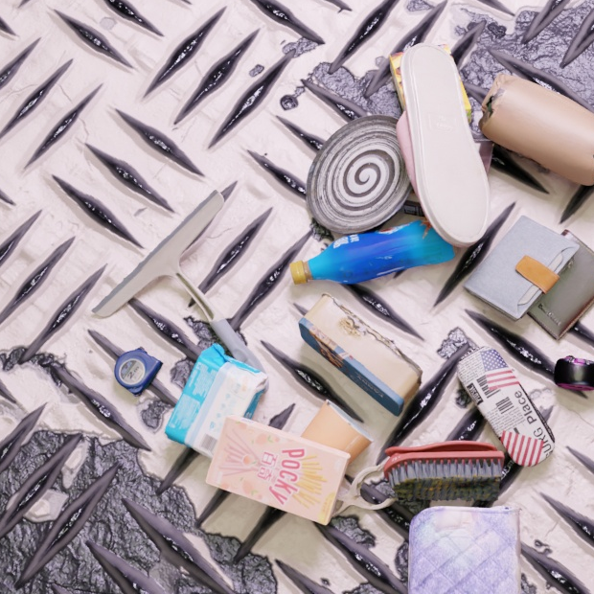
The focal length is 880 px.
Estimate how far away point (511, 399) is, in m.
1.084
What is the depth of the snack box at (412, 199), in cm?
119.9
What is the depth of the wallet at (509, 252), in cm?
114.5
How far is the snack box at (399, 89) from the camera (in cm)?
122.6
